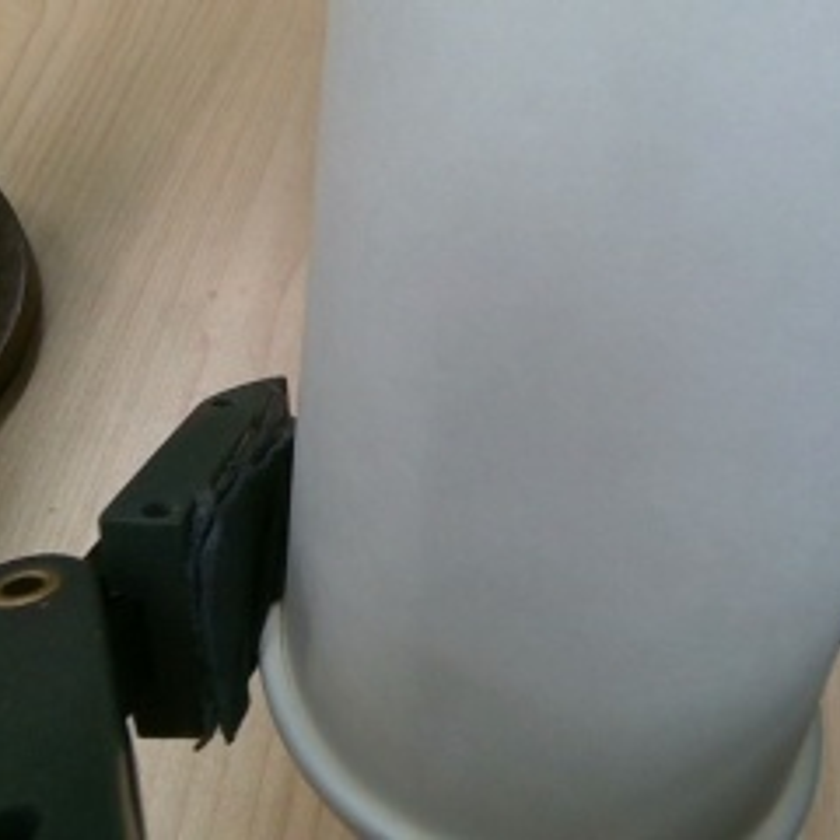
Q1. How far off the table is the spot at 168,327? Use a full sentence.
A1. Relative to the table, the height of the spot at 168,327 is 0.0 centimeters.

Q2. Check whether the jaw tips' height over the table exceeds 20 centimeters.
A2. No.

